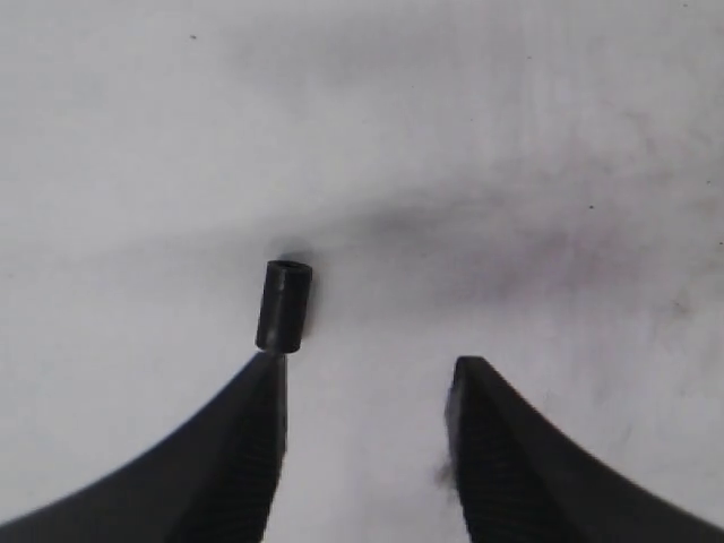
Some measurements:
the spot at pixel 6,454 distance from viewpoint ... 8.9 inches.
distance from camera to the spot at pixel 174,433 ... 3.3 inches.
the spot at pixel 588,500 distance from lens ... 2.7 inches.
